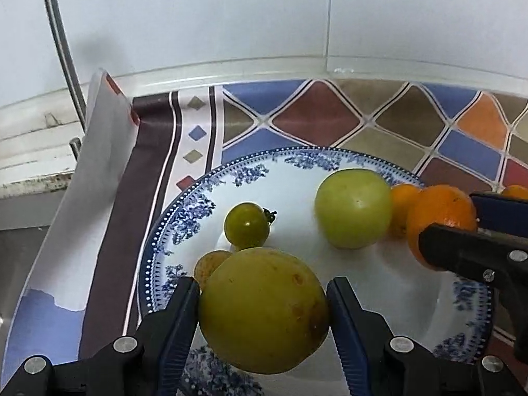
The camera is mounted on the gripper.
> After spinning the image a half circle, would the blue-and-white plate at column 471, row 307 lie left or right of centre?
left
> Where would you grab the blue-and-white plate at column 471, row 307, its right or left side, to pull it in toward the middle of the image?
left
